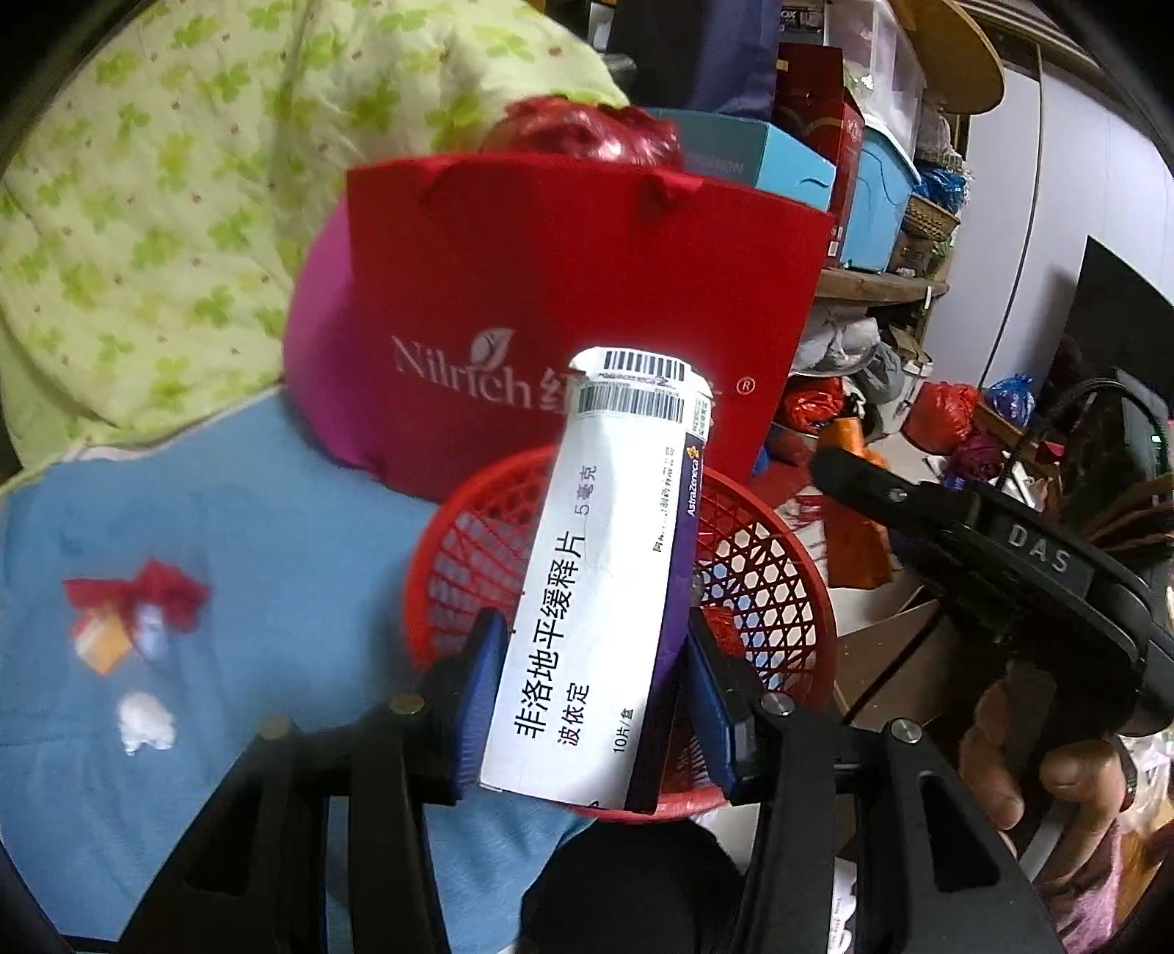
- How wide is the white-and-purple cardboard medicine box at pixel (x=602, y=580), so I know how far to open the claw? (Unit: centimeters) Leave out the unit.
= 4.0
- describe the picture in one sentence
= A black hand-held gripper holds a white and purple medicine box above a red basket, with a bed on the left and a cluttered room on the right.
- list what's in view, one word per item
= box, gripper, basket, bag, bedding, hand, shelf
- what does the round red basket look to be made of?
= looks like plastic
